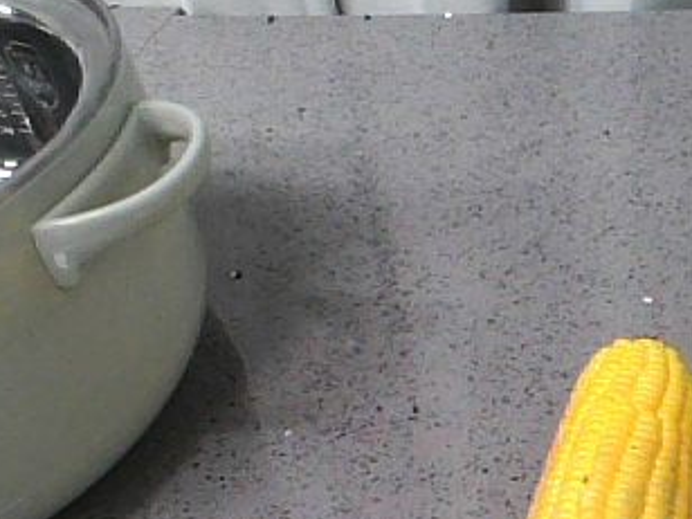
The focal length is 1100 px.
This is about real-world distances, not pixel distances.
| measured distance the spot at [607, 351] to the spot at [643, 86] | 9.4 inches |
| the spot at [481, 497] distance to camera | 14.6 inches |
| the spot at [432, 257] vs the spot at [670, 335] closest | the spot at [670, 335] |
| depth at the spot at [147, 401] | 15.4 inches |
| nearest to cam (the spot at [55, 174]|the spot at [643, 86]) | the spot at [55, 174] |
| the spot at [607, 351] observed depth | 14.1 inches |
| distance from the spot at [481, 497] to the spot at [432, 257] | 5.3 inches |
